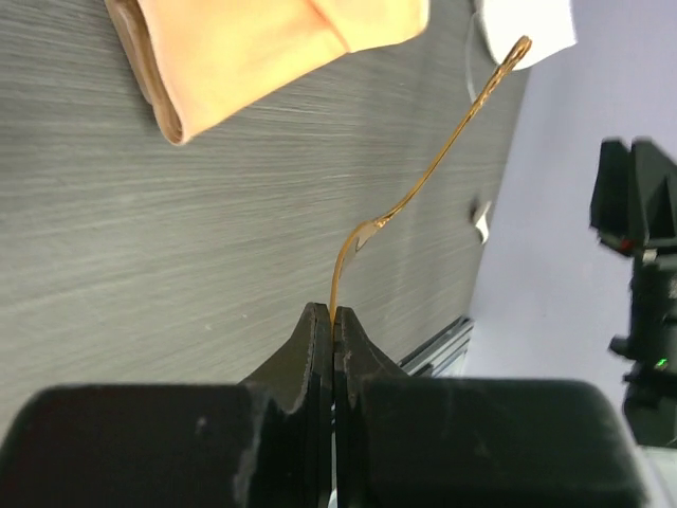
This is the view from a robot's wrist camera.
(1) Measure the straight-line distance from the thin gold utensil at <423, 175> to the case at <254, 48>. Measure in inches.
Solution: My estimate is 11.6 in.
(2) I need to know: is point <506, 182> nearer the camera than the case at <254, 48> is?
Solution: Nope
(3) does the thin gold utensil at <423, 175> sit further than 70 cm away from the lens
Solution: Nope
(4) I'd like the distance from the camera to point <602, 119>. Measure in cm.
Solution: Around 68.5 cm.
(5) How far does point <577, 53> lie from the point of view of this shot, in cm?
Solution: Looks like 68.7 cm.
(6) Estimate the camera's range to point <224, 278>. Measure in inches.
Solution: I'd say 11.9 in.
